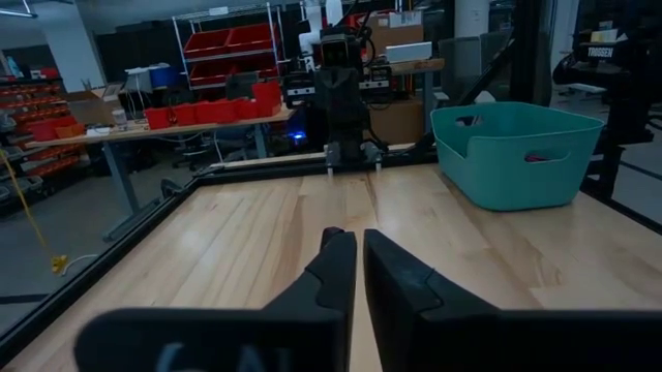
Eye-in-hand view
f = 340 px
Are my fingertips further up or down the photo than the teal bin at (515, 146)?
The fingertips are further down in the photo.

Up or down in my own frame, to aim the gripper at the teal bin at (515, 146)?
In the gripper's own frame, pointing straight at the teal bin at (515, 146) requires the gripper to move down.

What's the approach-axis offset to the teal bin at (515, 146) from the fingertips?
The axial distance from the jaws to the teal bin is 35.1 cm.

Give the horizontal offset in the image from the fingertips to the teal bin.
Taken left-right from the claw, the teal bin is located 23.7 cm right.

